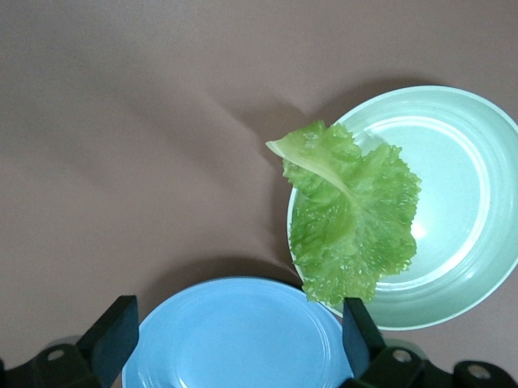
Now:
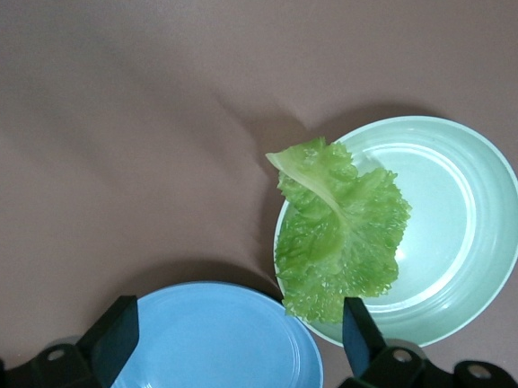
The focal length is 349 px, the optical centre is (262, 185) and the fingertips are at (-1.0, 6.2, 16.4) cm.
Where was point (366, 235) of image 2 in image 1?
[379, 213]
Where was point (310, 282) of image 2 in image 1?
[327, 265]
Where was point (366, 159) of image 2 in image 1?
[369, 137]
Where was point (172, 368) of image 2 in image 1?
[205, 367]
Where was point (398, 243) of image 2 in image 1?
[412, 218]
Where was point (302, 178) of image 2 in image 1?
[305, 162]
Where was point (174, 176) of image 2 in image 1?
[182, 178]
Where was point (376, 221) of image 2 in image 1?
[387, 198]
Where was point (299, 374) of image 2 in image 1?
[330, 360]
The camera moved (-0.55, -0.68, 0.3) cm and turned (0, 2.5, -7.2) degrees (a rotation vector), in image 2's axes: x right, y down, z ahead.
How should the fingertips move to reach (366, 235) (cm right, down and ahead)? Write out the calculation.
In image 1: (379, 213)
Lens distortion: small
Without the rotation = (379, 213) rotated by (0, -2.5, 7.2) degrees = (358, 226)
Disparity in y = 226 − 235 = -9 px, too small to triangulate
Depth ≈ 26.0 cm
Right of the camera = (x − centre x) × depth ÷ focal length = (366 − 262) × 26.0 ÷ 349 = 7.7 cm
Down from the camera = (y − centre y) × depth ÷ focal length = (235 − 185) × 26.0 ÷ 349 = 3.7 cm
From the fingertips = (right, down, depth) − fingertips = (7.7, 3.7, 26.0) − (-1.0, 6.2, 16.4) = (8.7, -2.5, 9.6) cm
Between the fingers? no
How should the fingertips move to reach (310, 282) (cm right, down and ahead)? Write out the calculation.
In image 1: (327, 265)
Lens distortion: small
Without the rotation = (327, 265) rotated by (0, -2.5, 7.2) degrees = (301, 271)
Disparity in y = 271 − 282 = -11 px
Pixels from centre = 271 − 185 = 86 px
Depth = (focal length × move down − pixels from centre × move ahead) ÷ disparity = (349 × (-0.68) − 86 × 0.3) ÷ (-11) = (-237.32 − 25.8) ÷ (-11) = -263.12 ÷ (-11) = 23.9 cm
Right of the camera = (x − centre x) × depth ÷ focal length = (310 − 262) × 23.9 ÷ 349 = 3.3 cm
Down from the camera = (y − centre y) × depth ÷ focal length = (282 − 185) × 23.9 ÷ 349 = 6.6 cm
From the fingertips = (right, down, depth) − fingertips = (3.3, 6.6, 23.9) − (-1.0, 6.2, 16.4) = (4.3, 0.4, 7.5) cm
Between the fingers? no
